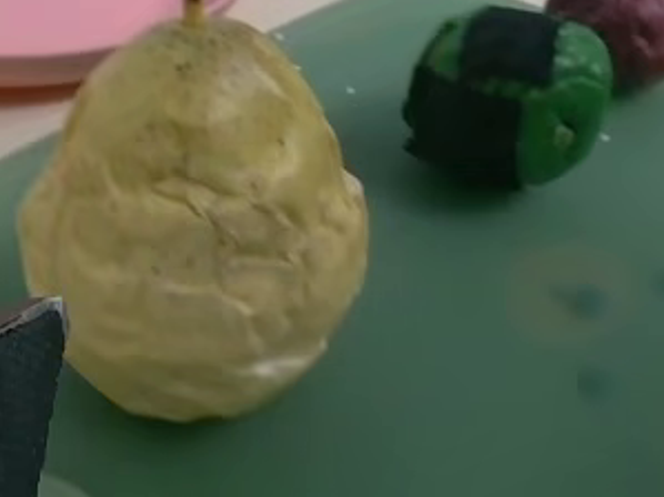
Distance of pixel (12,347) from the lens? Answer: 0.083 m
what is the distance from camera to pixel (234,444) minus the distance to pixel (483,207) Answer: -0.079 m
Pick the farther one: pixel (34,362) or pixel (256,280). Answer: Pixel (256,280)
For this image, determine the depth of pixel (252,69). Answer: 0.159 m
